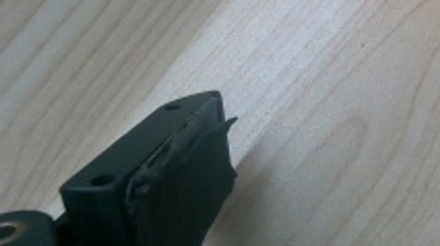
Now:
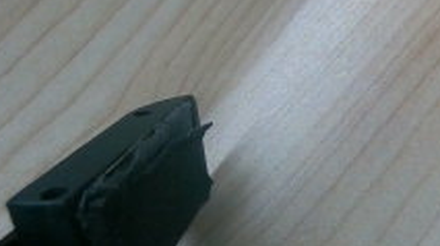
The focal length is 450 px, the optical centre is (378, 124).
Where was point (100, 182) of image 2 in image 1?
on the gripper
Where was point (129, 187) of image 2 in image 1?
on the gripper
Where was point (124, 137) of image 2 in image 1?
on the gripper
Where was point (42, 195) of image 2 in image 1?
on the gripper
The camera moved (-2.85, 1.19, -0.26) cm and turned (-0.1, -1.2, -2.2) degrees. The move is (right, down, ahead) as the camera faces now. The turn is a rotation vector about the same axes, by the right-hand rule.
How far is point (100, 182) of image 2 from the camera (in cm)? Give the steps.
In image 1: it moves with the camera, so can't triangulate
Depth by eye: about 6.1 cm
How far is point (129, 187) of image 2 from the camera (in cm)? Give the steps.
In image 1: it moves with the camera, so can't triangulate
Depth by eye: about 6.5 cm
